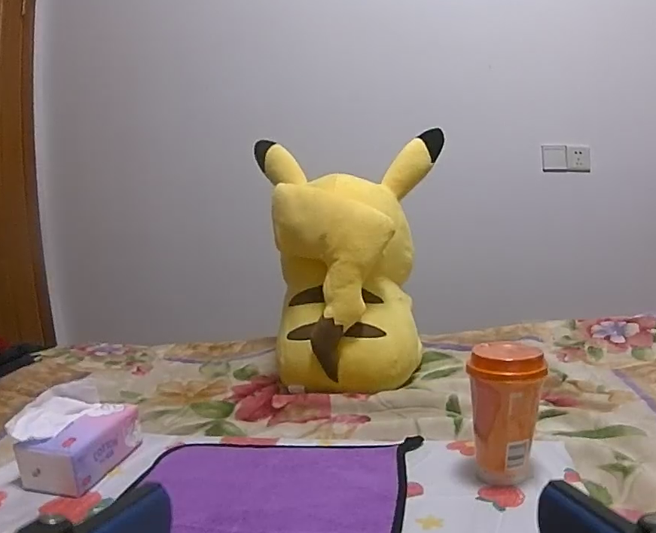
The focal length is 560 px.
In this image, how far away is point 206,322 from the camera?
6.606ft

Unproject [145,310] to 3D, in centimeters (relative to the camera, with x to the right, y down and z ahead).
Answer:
(-69.6, 15.1, 204.6)

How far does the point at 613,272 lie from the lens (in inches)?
69.47

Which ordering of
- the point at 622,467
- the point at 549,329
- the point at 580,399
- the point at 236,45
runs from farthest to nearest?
1. the point at 236,45
2. the point at 549,329
3. the point at 580,399
4. the point at 622,467

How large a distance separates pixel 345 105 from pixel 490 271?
29.46 inches

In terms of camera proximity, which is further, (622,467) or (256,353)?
(256,353)

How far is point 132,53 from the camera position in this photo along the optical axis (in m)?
1.94

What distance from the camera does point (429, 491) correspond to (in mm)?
516

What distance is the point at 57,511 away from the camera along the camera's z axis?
19.47 inches

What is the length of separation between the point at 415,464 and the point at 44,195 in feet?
6.60

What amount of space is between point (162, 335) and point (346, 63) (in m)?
1.19

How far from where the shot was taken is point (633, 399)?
0.73 m

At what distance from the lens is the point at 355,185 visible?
92.0 cm

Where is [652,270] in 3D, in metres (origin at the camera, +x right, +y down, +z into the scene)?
(1.140, -0.023, 1.736)

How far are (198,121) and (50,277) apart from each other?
87.9 centimetres

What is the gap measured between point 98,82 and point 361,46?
1.01m

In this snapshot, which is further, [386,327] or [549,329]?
[549,329]

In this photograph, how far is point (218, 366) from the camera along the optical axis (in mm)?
1097

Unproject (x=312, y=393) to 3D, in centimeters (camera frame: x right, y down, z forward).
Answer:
(-2.6, 20.2, 87.8)

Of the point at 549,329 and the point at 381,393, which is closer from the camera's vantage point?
the point at 381,393

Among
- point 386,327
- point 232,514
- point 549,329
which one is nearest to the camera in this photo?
point 232,514

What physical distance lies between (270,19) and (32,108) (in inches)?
40.09

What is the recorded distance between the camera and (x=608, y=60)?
1683 mm
